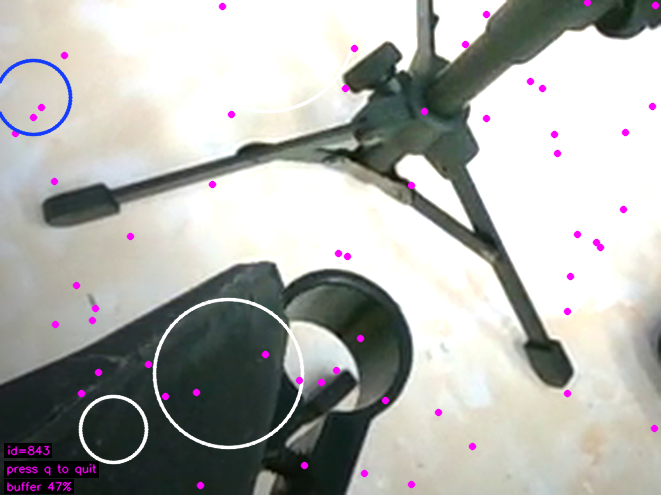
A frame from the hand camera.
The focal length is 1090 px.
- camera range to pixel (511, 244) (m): 0.44
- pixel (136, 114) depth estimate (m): 0.41
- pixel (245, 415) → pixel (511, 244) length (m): 0.31
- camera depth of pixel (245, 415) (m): 0.14
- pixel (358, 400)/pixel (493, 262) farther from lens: pixel (493, 262)
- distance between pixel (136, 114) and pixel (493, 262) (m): 0.14
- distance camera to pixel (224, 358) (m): 0.13
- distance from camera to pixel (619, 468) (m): 0.43
